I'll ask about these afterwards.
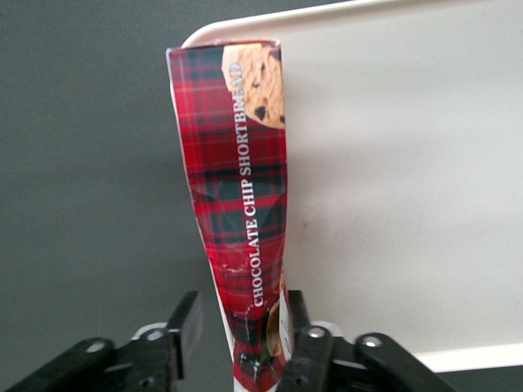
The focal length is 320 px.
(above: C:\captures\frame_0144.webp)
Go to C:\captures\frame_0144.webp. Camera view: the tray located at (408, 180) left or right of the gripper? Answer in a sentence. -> To grasp the tray located at (408, 180), the jaws have to slide right.
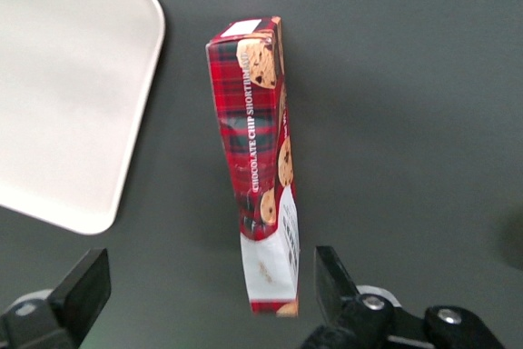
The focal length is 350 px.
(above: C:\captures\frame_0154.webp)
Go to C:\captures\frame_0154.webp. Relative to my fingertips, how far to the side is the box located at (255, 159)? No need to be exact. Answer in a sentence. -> Relative to the jaws, the side-to-side position of the box located at (255, 159) is 1 inch to the right.
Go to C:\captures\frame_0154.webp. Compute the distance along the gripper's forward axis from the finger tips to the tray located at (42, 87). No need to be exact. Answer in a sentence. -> Counting only the direction the gripper points, the tray located at (42, 87) is ahead of the jaw tips by 7 inches.
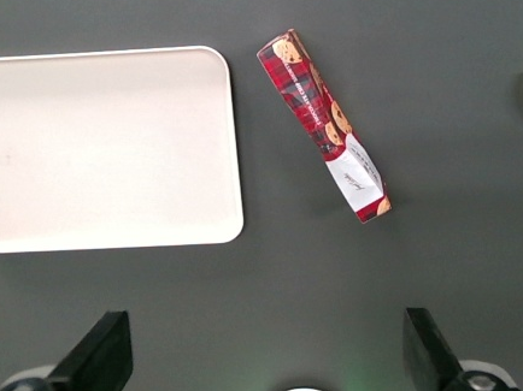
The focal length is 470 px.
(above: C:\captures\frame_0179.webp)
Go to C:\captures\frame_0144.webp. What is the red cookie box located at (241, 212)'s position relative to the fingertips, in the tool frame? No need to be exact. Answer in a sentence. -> For the jaws to reach the red cookie box located at (241, 212), they need to travel 0 inches to the right, 2 inches up and 1 inch back.
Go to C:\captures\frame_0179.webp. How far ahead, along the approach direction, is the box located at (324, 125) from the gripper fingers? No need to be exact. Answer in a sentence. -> Only counting the approach direction, the box located at (324, 125) is forward of the fingertip plane by 14 inches.
